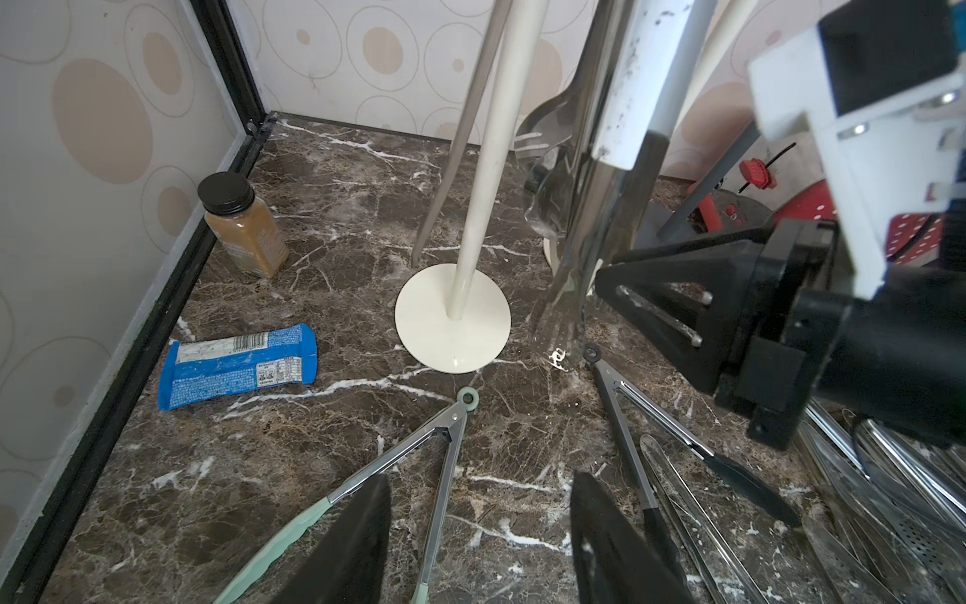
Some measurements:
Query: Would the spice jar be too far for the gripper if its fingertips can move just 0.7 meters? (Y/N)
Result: N
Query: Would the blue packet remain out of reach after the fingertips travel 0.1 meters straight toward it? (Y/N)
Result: Y
